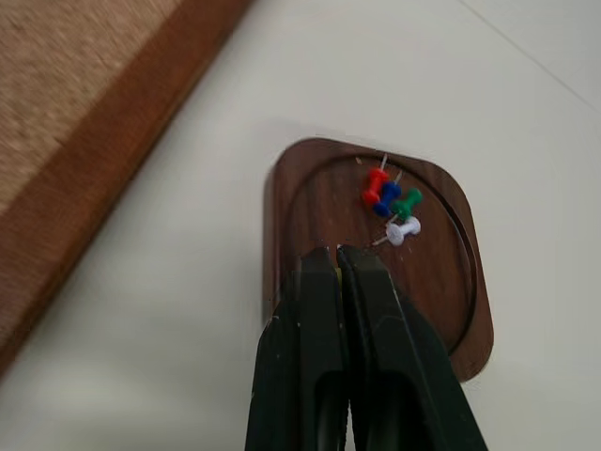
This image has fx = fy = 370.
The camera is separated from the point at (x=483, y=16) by 270 millimetres.
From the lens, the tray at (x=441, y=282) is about 156 millimetres away.
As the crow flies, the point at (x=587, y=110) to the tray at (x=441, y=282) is 240 millimetres.
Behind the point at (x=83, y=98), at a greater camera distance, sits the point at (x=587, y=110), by 171 millimetres.
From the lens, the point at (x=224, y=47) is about 158 millimetres away.
